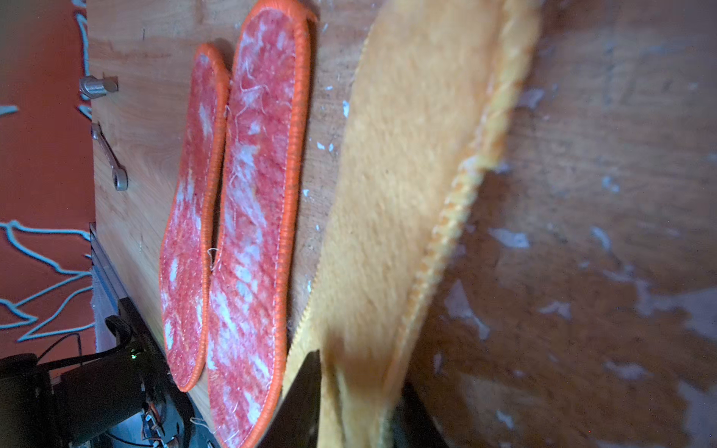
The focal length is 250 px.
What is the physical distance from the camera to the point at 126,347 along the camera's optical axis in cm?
26.1

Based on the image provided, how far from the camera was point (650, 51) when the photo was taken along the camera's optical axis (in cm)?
5.3

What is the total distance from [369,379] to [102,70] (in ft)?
1.435

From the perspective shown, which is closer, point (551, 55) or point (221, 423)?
point (551, 55)

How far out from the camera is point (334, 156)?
103mm

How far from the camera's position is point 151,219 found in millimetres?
238

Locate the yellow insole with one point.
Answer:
(407, 174)

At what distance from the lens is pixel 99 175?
1.146 ft

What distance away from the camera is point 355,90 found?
0.086 meters

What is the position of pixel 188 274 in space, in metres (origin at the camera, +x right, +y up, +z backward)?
(-0.123, -0.034, -0.180)

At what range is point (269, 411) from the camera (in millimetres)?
136

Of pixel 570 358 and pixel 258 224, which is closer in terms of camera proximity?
pixel 570 358

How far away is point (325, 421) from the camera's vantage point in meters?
0.089

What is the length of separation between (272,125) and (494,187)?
0.094m

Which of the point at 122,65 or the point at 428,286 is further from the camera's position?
the point at 122,65

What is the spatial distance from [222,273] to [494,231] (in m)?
0.146

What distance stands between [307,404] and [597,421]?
0.237ft

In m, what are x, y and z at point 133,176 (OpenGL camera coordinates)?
(-0.237, 0.047, -0.259)
